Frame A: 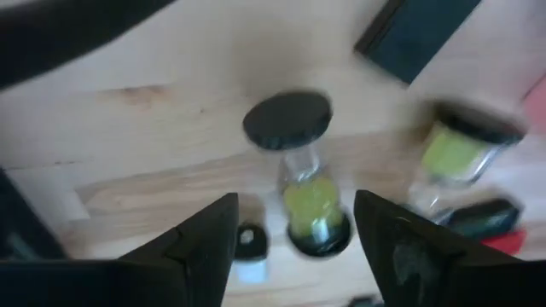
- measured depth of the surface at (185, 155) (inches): 7
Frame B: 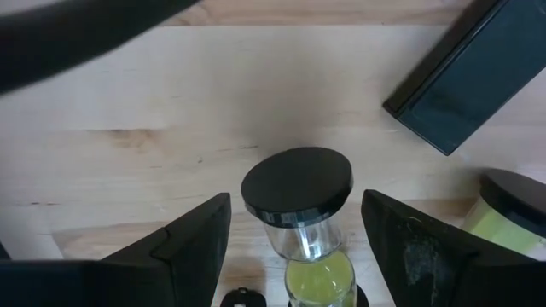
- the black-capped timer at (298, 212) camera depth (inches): 4
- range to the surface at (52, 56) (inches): 4
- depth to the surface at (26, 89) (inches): 5
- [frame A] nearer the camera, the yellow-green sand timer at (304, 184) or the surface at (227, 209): surface at (227, 209)
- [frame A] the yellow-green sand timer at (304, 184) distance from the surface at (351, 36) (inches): 4
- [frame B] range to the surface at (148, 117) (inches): 5
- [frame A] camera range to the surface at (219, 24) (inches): 5
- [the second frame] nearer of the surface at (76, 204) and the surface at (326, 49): surface at (326, 49)
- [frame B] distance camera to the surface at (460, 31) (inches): 4
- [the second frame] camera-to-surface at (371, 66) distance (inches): 5
